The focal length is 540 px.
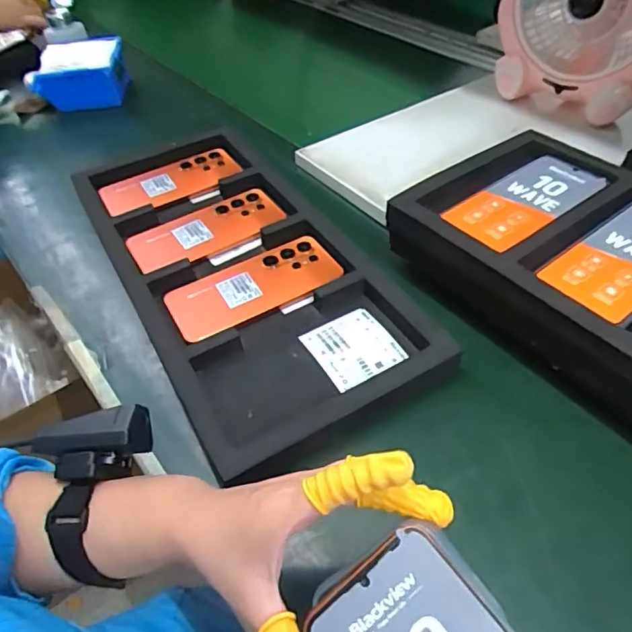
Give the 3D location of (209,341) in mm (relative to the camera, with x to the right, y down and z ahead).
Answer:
(-95, 22, 478)

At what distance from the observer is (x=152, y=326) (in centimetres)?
51.1

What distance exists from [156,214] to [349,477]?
470mm

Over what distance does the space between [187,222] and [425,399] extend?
13.37 inches

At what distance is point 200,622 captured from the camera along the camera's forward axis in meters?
0.54

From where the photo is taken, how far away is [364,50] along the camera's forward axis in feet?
3.96

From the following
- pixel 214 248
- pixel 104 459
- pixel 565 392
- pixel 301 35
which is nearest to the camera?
pixel 104 459

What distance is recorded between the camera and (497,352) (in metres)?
0.48

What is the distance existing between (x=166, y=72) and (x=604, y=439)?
34.27 inches

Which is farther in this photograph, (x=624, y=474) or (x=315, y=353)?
(x=315, y=353)

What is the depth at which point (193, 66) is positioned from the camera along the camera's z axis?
63.27 inches

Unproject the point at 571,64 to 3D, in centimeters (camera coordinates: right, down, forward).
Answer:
(37.8, -37.1, 79.5)

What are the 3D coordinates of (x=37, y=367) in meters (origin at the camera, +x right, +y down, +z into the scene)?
(-0.478, 0.088, 0.922)

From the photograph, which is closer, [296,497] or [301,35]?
[296,497]

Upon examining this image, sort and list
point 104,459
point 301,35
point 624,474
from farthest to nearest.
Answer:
point 301,35
point 624,474
point 104,459

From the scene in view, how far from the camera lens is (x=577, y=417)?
437 mm

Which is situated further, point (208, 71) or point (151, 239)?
point (208, 71)

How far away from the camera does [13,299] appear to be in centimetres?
95.7

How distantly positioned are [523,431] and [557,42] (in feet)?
2.06

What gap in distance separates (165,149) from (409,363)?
0.47 metres

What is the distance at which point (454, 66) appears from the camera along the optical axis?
1103 millimetres

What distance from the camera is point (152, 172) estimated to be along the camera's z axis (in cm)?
68.6

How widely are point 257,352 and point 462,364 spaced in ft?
0.60
